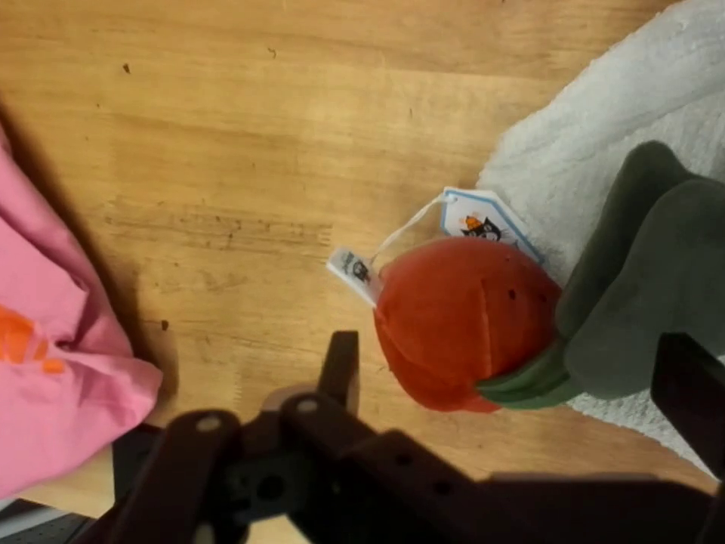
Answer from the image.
Input: How far does the camera sit from the point at (718, 459)?
a. 7 cm
b. 2 cm
c. 3 cm
d. 12 cm
Output: d. 12 cm
Input: How do the dark green plush located at (711, 279) and the point at (479, 486) compare, which is closer to the camera?
a. the dark green plush located at (711, 279)
b. the point at (479, 486)
Output: b. the point at (479, 486)
Input: Checking: how far is the red plush toy located at (462, 316) from my camera right now?
a. 11 cm
b. 19 cm
Output: b. 19 cm
Input: depth of the point at (441, 363)
a. 19 cm
b. 10 cm
Output: a. 19 cm
